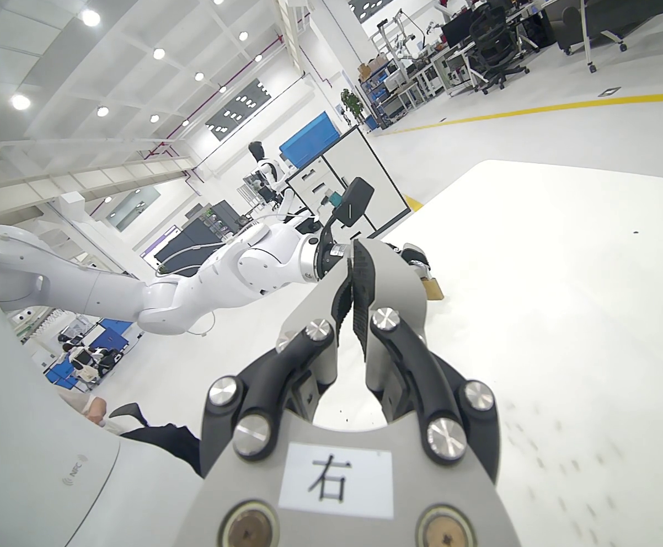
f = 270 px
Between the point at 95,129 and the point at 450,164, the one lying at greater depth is the point at 95,129.
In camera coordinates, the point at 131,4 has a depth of 7.9 feet.
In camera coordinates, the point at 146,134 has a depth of 17.3 feet.
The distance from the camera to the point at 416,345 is 0.3 feet.
